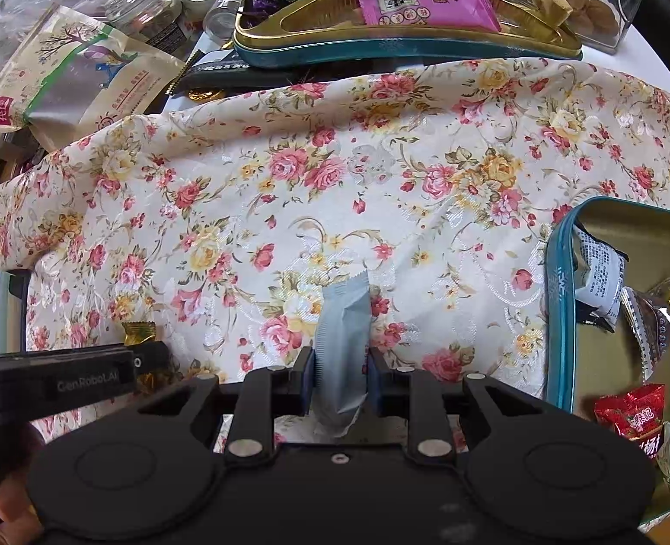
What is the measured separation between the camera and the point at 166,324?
203mm

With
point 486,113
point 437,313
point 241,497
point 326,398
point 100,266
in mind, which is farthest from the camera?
point 100,266

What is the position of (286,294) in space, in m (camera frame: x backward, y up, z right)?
(-0.193, -0.013, -0.029)

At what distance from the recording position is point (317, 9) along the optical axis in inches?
7.21

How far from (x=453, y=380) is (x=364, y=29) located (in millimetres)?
233

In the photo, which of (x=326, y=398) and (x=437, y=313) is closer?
(x=326, y=398)

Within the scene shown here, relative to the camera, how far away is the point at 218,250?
0.687 ft

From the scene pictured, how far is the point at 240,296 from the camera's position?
198mm

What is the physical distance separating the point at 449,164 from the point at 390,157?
4.0 cm

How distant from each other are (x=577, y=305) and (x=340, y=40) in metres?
0.227

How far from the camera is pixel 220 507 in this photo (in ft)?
0.130

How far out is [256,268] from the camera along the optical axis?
0.201m

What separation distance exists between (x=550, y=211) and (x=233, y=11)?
332mm

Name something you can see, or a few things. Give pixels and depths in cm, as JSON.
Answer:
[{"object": "grey packet", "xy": [342, 339], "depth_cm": 13.2}]

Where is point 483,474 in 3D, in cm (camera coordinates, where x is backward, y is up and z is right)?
(-4.5, -3.6, 2.6)

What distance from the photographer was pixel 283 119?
20.2cm

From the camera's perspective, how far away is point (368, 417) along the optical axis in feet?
0.538

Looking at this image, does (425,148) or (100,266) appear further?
(100,266)
